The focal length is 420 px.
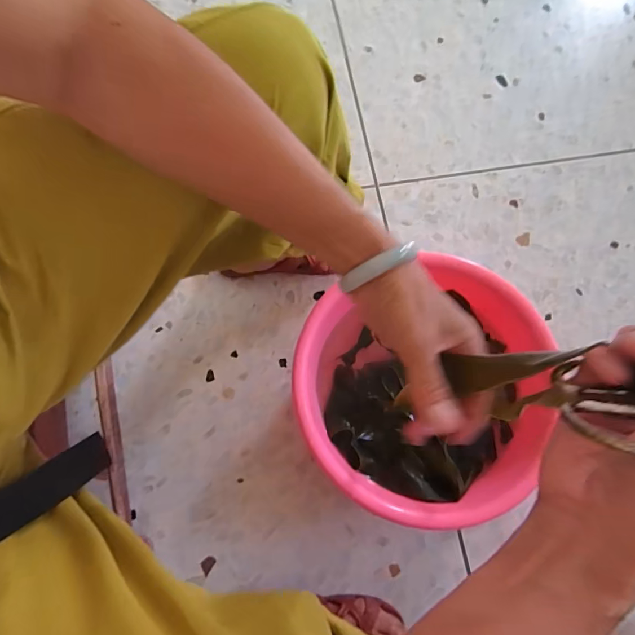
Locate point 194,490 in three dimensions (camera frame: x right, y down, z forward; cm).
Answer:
(-18.9, 26.6, 65.2)

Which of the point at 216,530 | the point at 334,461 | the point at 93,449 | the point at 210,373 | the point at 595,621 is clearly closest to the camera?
the point at 595,621

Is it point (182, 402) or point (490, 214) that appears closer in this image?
point (182, 402)

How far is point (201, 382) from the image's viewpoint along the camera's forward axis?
2.288 feet

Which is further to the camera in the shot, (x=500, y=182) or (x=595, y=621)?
(x=500, y=182)

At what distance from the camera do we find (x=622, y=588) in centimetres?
17.3

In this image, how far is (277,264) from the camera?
70.5 cm

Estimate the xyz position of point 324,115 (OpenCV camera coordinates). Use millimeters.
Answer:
(5, -155, 326)

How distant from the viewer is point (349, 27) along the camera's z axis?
0.886m

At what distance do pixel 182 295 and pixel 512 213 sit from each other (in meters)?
0.620

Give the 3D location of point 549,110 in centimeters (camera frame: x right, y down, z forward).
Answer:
(46.4, -41.3, 84.9)

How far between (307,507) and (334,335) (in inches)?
10.47

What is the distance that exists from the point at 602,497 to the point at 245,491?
0.554 meters

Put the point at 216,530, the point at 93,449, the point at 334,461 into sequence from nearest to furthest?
the point at 93,449
the point at 334,461
the point at 216,530

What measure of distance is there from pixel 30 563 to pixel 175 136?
0.282 metres

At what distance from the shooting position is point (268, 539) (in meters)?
0.630

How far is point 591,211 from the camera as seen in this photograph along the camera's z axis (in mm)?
794

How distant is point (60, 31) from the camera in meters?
0.199

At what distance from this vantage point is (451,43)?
2.936 ft

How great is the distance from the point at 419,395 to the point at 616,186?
31.28 inches

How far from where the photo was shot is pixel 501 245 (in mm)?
772

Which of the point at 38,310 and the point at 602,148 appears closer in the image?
the point at 38,310

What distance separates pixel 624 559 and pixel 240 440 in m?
0.563
